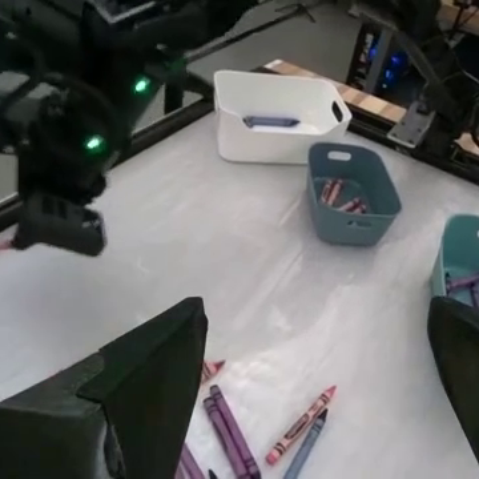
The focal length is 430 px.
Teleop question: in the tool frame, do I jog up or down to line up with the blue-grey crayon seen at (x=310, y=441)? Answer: Down.
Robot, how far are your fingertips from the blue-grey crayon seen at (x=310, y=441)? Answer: 29.0 centimeters.
